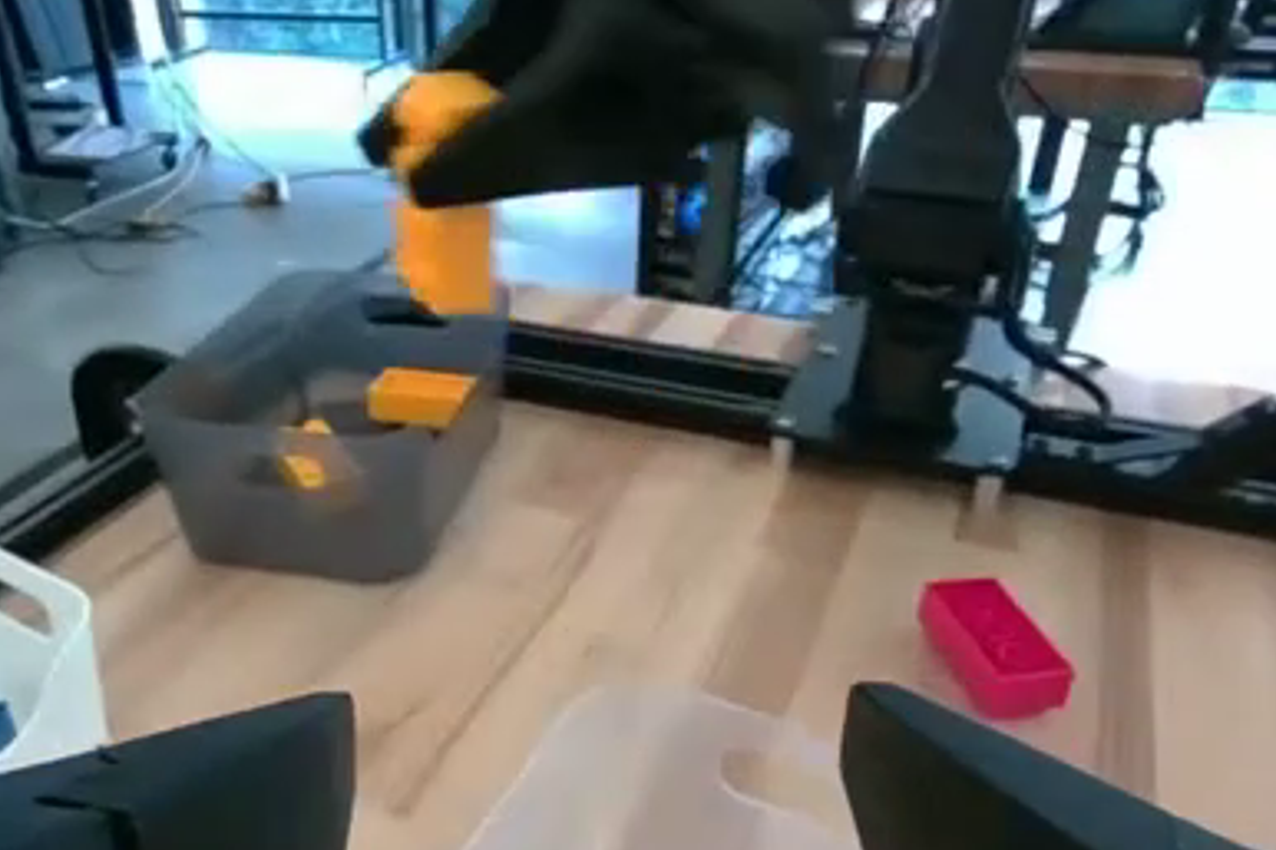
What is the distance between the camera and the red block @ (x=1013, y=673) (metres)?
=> About 0.418 m.
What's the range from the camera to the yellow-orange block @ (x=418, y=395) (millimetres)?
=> About 609 mm.
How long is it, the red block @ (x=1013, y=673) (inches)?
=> About 2.8 in.
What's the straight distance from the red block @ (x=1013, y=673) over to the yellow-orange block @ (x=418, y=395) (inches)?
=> About 13.4 in.
